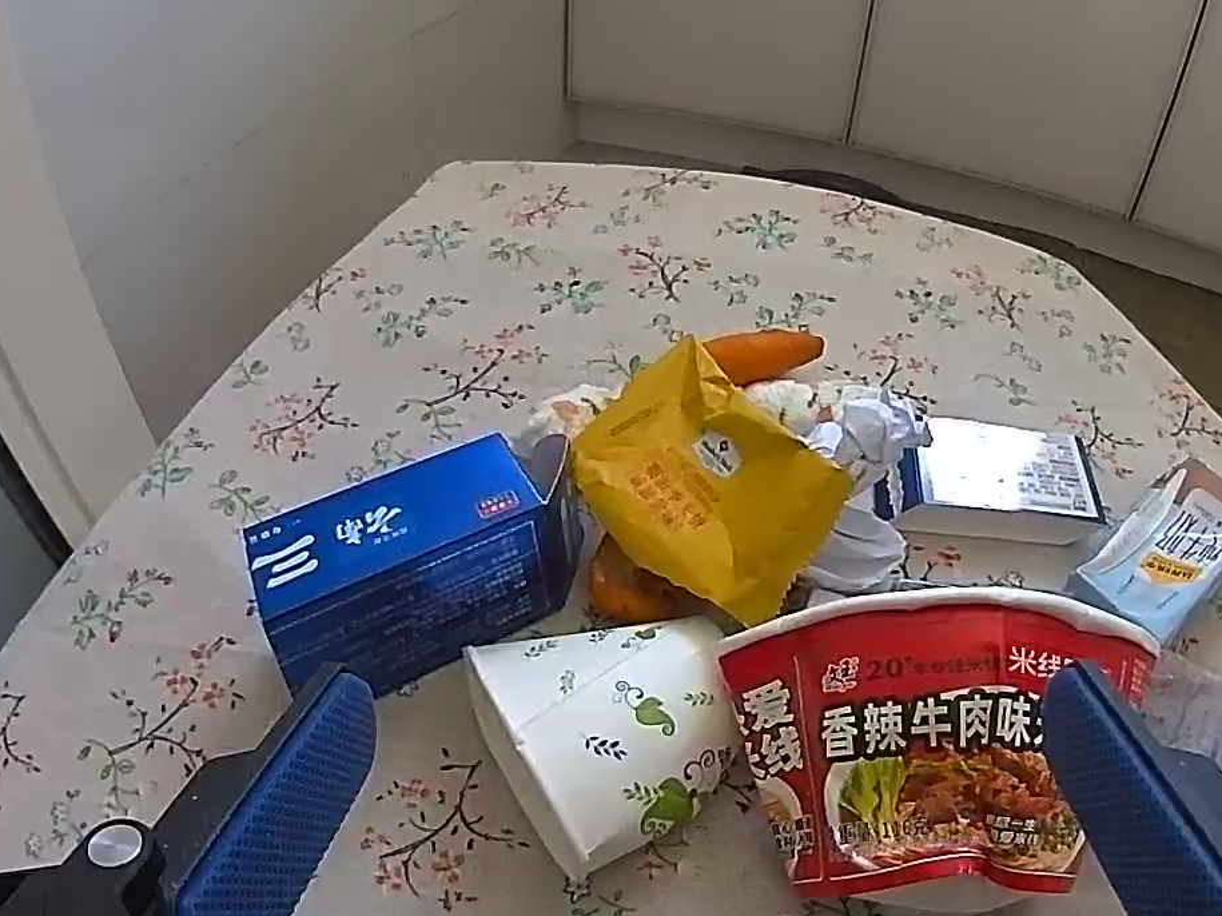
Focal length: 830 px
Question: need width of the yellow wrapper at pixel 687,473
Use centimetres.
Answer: 6.9 centimetres.

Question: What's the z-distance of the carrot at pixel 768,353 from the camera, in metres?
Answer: 0.375 metres.

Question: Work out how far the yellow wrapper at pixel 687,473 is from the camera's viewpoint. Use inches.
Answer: 12.0 inches.

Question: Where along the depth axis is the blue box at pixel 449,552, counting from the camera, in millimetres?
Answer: 259 millimetres.

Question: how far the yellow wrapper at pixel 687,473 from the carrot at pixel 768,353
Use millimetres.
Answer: 94 millimetres.

